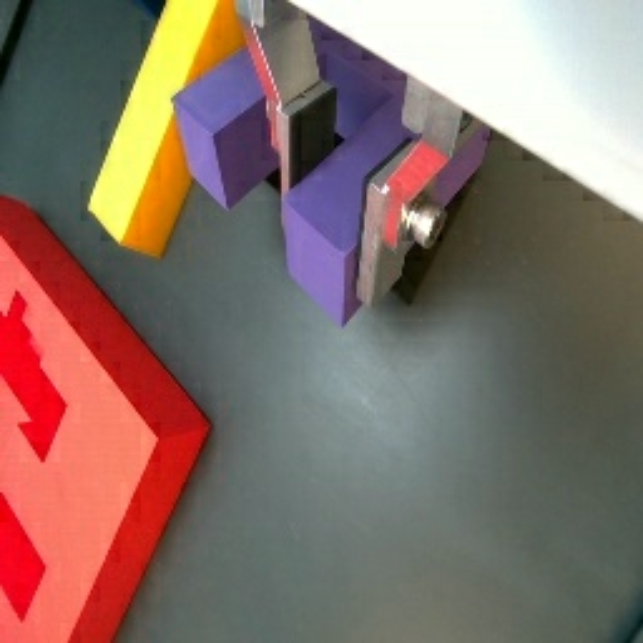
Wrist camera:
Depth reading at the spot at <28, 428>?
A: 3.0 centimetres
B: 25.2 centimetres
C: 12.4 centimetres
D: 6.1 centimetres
B
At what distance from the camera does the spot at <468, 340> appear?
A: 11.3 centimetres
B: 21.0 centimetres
B
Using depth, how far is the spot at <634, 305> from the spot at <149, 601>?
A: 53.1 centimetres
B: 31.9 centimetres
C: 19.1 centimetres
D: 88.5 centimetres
B
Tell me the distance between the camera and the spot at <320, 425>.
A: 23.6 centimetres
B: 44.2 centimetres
A
